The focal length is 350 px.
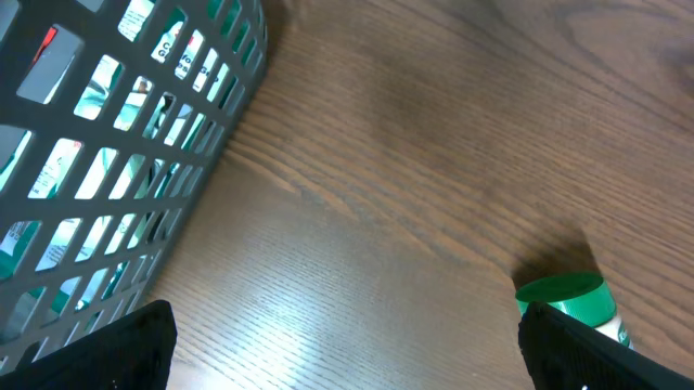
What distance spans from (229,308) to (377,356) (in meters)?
0.14

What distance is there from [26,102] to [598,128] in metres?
0.40

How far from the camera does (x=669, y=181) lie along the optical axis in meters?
0.32

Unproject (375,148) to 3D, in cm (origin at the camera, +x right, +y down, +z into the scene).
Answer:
(2.4, -4.4, 32.9)

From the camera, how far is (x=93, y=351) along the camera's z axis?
66 millimetres

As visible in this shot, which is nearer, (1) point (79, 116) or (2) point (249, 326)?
(1) point (79, 116)

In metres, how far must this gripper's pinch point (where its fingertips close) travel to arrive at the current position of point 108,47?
0.14

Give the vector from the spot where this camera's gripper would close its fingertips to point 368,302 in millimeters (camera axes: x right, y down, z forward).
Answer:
(18, 64, 226)

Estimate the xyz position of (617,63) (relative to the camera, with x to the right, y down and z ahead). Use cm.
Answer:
(25.0, -12.4, 32.5)

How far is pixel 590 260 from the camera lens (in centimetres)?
31.6

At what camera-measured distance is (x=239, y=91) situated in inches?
11.77

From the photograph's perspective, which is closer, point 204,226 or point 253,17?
point 253,17

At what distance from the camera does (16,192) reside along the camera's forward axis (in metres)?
0.13

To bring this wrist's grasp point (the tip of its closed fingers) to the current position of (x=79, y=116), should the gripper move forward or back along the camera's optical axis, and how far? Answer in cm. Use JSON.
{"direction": "forward", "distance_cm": 4.7}

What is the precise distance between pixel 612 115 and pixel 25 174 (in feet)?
1.37

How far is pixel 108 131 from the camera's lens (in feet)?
0.53

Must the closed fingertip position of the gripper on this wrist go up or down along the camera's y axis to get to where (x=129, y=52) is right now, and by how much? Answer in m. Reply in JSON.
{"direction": "up", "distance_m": 0.097}

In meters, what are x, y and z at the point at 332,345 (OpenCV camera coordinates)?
(-0.016, 0.136, 0.320)

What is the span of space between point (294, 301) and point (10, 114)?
0.25 m

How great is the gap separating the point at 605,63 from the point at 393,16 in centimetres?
20.4

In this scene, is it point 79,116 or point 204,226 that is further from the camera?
point 204,226

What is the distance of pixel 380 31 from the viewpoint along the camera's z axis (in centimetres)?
33.6

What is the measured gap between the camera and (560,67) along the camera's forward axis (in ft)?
1.07

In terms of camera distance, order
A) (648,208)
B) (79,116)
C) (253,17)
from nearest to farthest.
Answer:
(79,116) → (253,17) → (648,208)

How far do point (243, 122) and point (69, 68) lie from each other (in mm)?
207

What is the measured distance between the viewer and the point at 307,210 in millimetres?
328

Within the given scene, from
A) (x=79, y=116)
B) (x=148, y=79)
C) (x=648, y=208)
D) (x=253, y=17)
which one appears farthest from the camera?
(x=648, y=208)
